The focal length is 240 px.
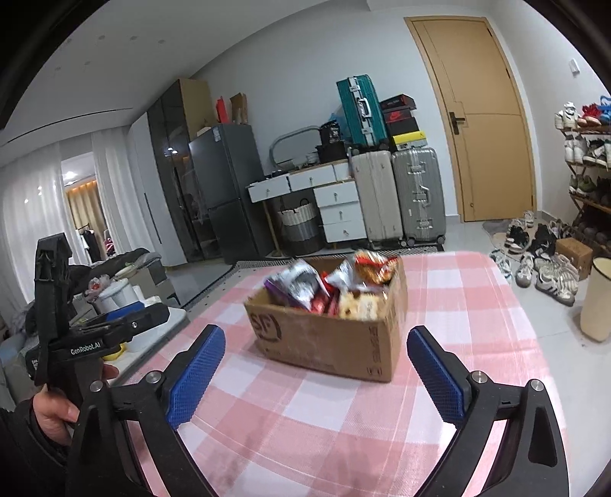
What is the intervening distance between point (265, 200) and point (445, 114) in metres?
1.973

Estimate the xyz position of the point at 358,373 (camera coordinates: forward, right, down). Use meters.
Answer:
(0.260, 0.052, 0.131)

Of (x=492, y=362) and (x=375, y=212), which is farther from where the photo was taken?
(x=375, y=212)

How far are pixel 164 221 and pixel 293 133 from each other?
7.142 ft

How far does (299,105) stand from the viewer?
6.671ft

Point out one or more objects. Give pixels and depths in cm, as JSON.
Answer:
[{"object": "matt brown cardboard box", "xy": [325, 340], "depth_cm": 25.6}]

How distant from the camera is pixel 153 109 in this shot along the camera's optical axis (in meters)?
2.100

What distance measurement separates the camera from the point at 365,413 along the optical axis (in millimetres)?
221

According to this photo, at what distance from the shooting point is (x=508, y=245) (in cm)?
128.5

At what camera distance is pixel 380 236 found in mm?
1868

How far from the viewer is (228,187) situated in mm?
2140

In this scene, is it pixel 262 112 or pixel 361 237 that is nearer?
pixel 361 237

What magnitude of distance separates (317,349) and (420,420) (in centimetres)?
14.9

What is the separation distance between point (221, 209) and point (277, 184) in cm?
75.1

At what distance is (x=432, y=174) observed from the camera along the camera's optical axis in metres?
1.489

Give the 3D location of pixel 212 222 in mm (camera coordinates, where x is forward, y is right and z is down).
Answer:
(2401, -1144, -476)

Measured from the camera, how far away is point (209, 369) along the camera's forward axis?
8.8 centimetres

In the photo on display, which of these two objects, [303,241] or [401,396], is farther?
[303,241]
